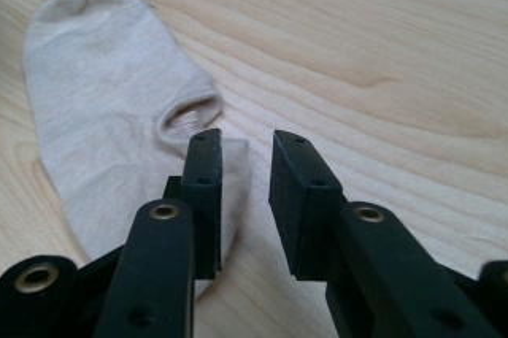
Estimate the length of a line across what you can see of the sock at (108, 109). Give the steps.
True size ≈ 8.1 cm
Endpoints: (39, 144), (195, 66)
Size in pixels = √((195 − 39)² + (144 − 66)²) = 174 px
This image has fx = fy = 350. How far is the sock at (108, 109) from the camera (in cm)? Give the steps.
Depth = focal length × true size / size in pixels = 350 × 8.1 / 174 = 16.3 cm
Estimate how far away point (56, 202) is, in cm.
14.1
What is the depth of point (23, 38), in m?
0.200
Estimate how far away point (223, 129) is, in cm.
15.2
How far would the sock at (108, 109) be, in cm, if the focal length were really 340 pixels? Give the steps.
Depth = focal length × true size / size in pixels = 340 × 8.1 / 174 = 15.8 cm
